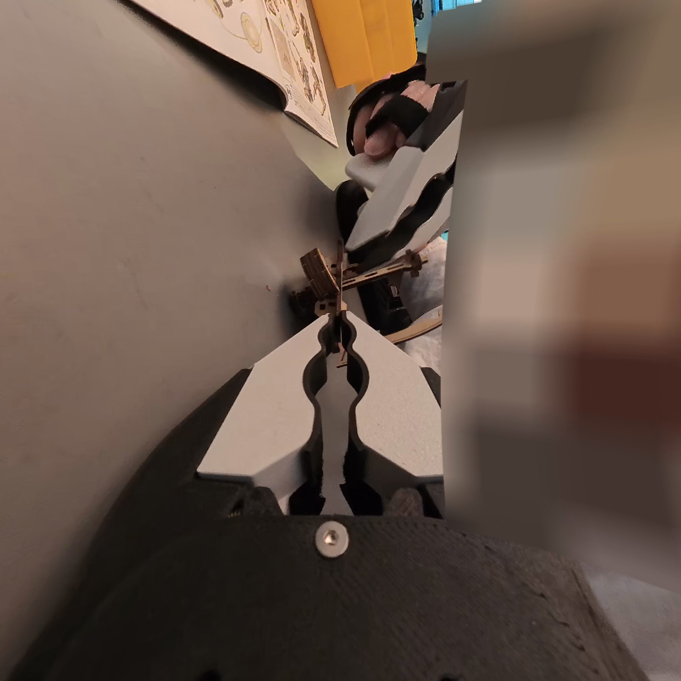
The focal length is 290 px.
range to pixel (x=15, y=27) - 65 millimeters
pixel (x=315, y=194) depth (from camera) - 245 millimeters
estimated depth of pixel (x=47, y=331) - 63 millimeters
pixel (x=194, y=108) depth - 117 millimeters
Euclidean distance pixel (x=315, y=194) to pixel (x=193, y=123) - 140 millimeters
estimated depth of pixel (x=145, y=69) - 98 millimeters
